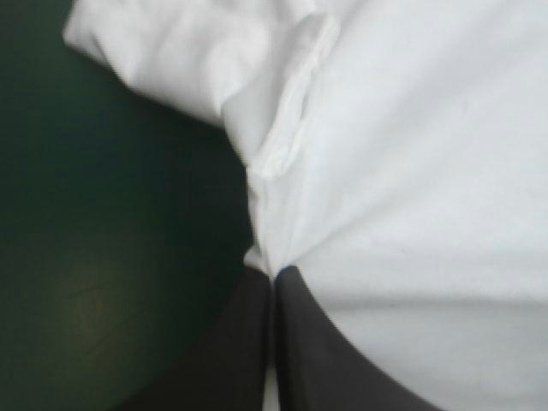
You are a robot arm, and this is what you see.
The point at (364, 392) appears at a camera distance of 2.5 inches.
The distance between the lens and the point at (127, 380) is 10.0 inches.
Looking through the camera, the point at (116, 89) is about 10.2 inches away.
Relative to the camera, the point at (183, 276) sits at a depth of 10.1 inches.
